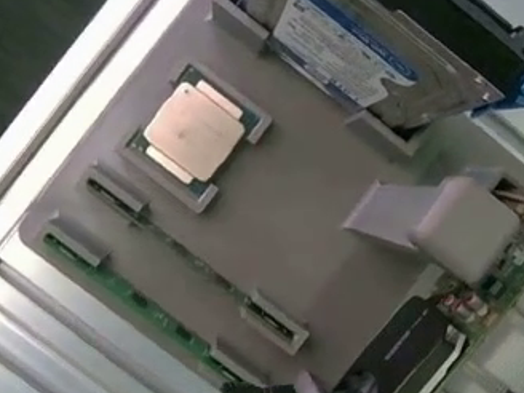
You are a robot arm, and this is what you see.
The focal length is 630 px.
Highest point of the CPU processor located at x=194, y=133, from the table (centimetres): 2
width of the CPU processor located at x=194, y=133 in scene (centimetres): 6
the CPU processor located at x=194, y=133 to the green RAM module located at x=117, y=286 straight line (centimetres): 9
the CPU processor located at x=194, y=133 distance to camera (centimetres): 33
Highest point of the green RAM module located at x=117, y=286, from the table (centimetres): 3
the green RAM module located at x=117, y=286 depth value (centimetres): 33
